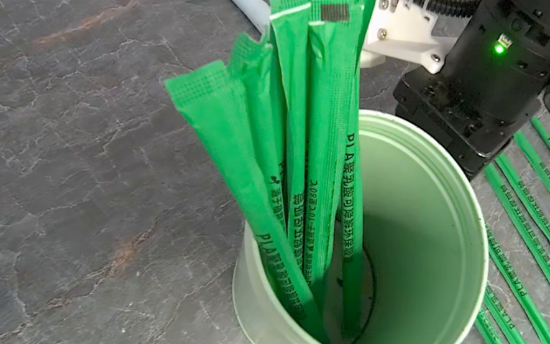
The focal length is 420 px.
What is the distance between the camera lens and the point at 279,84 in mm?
136

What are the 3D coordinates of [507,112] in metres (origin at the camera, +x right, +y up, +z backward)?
(0.129, 0.031, -0.214)

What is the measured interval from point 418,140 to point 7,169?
27.8 centimetres

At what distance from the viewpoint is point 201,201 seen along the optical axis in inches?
12.81

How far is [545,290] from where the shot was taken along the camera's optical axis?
13.05 inches

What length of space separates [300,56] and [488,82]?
132mm

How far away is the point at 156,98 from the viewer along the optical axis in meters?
0.350

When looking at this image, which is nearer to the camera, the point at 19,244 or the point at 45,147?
the point at 19,244

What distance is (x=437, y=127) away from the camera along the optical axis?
22.4cm

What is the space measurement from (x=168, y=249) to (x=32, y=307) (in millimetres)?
84

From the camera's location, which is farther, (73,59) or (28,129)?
(73,59)

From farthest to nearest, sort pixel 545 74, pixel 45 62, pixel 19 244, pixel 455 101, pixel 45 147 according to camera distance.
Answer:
pixel 45 62, pixel 45 147, pixel 19 244, pixel 455 101, pixel 545 74

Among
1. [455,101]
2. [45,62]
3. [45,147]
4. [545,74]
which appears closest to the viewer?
[545,74]

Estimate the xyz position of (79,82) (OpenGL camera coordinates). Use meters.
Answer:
(-0.142, 0.063, -0.347)

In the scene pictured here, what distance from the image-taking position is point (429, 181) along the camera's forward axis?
0.178 metres

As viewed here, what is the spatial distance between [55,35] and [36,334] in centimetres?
20.7

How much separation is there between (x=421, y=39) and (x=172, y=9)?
234 mm

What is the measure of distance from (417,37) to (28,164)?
0.271 m

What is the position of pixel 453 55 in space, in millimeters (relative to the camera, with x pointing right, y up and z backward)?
(101, 61, -221)

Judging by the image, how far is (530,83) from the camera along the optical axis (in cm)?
20.1

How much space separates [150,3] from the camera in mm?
381

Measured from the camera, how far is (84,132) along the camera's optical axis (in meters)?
0.334

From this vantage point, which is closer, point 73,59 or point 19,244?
point 19,244
